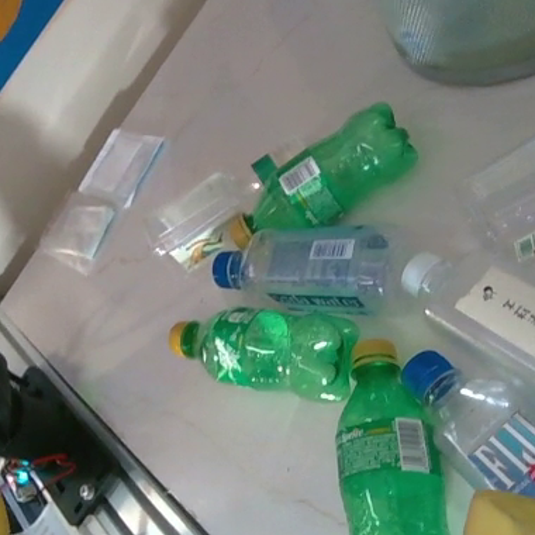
After a 180-degree roll of the camera about its lens axis, is the green Sprite bottle at (330, 178) pictured to the left or right of the blue cap at (225, 265)?
=> left
If the blue cap at (225, 265) were pushed sideways until it fit snugly against the green Sprite bottle at (330, 178), which way would it travel in the photo, left or right?
=> right
